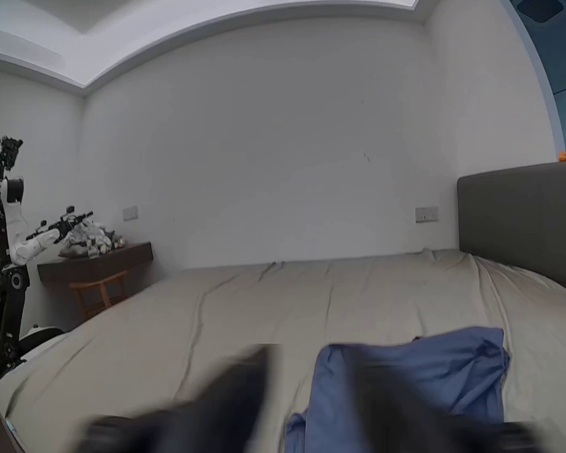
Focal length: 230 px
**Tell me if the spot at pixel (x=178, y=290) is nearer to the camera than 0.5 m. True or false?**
false

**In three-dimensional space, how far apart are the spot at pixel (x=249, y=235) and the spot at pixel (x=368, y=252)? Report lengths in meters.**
approx. 0.78 m

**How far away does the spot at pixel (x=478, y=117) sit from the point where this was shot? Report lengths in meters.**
approx. 0.95 m

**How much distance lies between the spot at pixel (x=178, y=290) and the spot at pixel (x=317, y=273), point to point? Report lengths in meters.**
approx. 0.74 m

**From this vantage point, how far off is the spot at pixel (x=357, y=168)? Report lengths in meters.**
approx. 1.39 m

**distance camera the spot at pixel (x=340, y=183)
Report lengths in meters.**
approx. 1.41 m

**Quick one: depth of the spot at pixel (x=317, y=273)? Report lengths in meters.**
approx. 1.19 m

